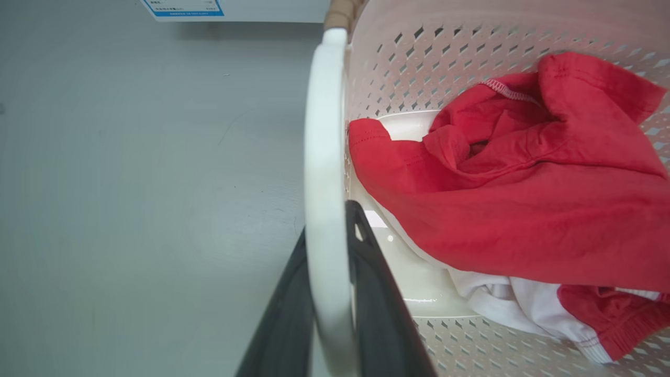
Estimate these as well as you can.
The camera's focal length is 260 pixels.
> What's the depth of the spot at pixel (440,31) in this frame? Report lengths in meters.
0.151 meters.
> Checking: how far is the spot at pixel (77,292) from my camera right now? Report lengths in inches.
8.4 inches.
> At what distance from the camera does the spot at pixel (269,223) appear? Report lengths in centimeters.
23.8 centimeters.
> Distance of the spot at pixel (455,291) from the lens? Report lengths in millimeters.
205 millimeters.
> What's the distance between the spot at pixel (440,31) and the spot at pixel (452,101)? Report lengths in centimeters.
5.6 centimeters.
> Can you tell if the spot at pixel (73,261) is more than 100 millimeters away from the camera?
Yes.
